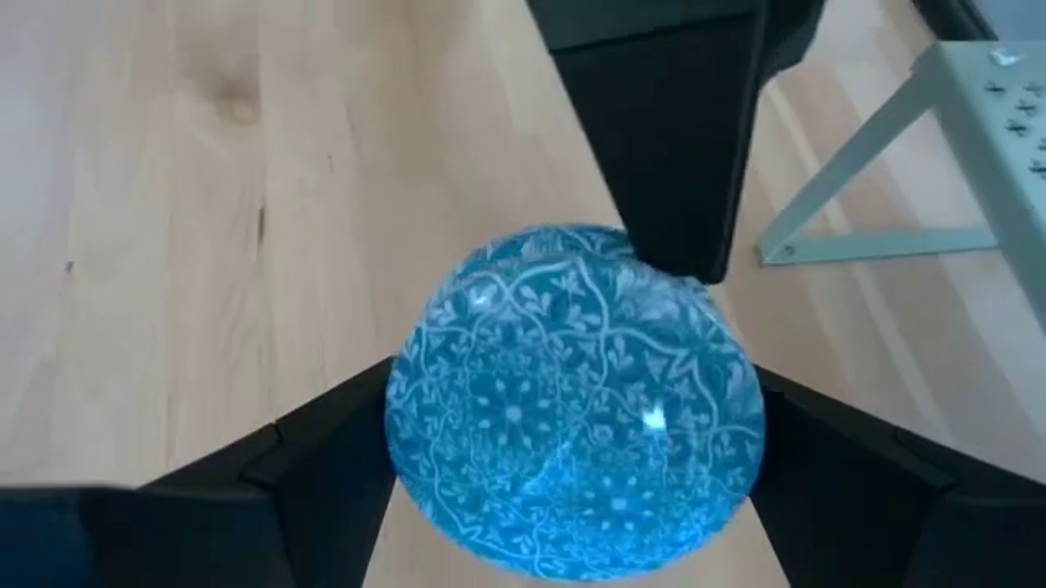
Q: Grasp planning: width of the round blue patterned ball? (Unit: millimetres) Digits only.
A: 61
Q: Tell me the distance from the viewpoint to the round blue patterned ball. (Unit: millimetres) Digits only.
A: 85
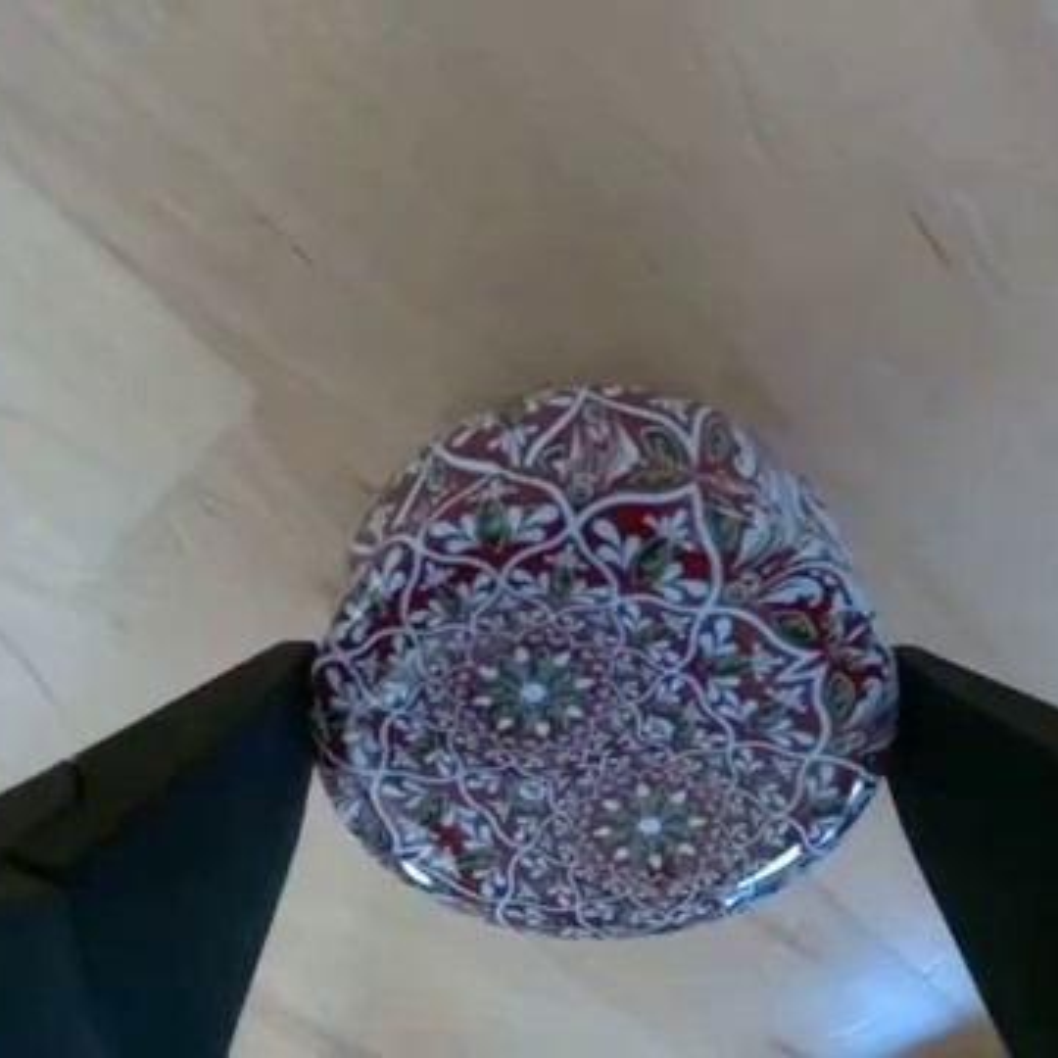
Q: Grasp planning: width of the patterned round dish? (Unit: millimetres) Digits only.
A: 57
Q: Tell me the distance from the viewpoint to the patterned round dish. (Unit: millimetres) Digits only.
A: 93
